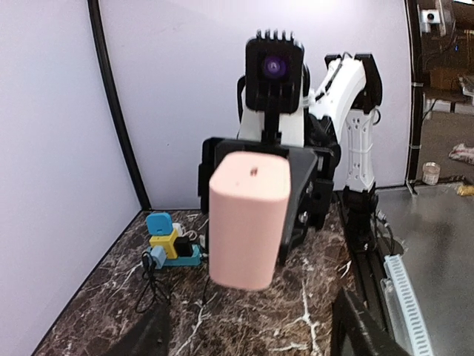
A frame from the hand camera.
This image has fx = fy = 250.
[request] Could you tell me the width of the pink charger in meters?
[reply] 0.025
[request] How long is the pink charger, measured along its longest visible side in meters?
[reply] 0.055
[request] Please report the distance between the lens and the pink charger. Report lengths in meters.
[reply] 0.084
